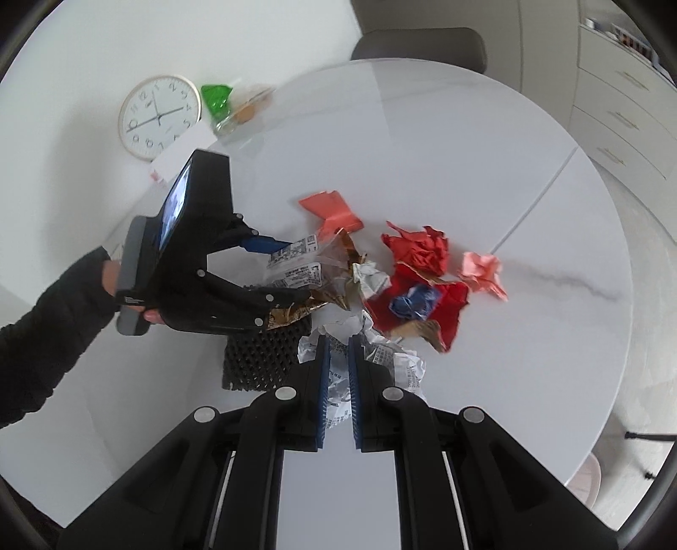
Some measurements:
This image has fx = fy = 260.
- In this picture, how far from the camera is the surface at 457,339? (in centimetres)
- Roughly 21.5 cm from the viewpoint.
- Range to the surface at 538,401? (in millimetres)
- About 162 mm.
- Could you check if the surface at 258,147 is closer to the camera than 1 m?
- Yes.
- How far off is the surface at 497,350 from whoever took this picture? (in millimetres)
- Its depth is about 198 mm.
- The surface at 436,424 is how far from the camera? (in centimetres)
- I'd estimate 6.8 cm.
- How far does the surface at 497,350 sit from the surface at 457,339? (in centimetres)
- Around 4.1 cm.
